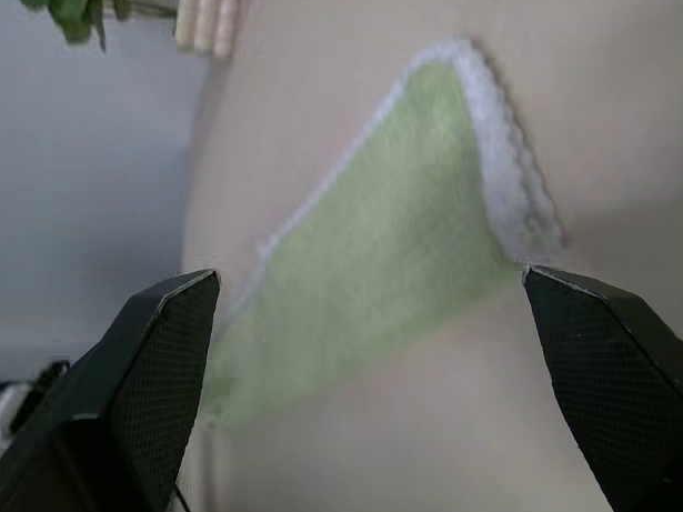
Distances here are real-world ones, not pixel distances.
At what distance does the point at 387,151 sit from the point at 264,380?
0.205 m

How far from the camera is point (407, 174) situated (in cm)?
18.3

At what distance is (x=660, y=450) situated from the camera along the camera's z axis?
0.062 metres

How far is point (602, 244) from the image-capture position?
11.3 centimetres

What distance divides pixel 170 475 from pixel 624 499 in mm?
72

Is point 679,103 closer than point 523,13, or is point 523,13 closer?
point 679,103

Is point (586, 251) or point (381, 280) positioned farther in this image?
point (381, 280)

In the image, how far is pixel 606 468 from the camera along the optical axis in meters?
0.073

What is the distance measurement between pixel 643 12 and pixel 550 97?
28mm

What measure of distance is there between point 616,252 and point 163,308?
10.6 centimetres

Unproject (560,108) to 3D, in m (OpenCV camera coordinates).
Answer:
(0.063, -0.043, 0.125)

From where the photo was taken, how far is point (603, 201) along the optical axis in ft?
0.372

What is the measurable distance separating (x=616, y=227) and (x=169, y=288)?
0.350ft

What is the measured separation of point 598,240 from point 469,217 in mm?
45

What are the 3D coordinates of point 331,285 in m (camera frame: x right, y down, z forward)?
(-0.005, 0.016, 0.240)

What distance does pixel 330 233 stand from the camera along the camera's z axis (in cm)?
24.0

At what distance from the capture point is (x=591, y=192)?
116 millimetres

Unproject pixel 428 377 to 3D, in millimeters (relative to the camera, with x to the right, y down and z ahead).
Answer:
(33, 46, 167)

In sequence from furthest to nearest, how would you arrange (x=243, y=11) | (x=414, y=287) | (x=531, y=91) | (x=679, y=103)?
1. (x=243, y=11)
2. (x=414, y=287)
3. (x=531, y=91)
4. (x=679, y=103)

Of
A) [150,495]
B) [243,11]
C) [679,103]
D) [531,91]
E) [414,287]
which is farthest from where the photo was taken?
[243,11]

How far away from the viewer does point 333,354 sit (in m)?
0.234

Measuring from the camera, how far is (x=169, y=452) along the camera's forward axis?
0.229 feet

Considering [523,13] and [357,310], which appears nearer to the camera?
[523,13]
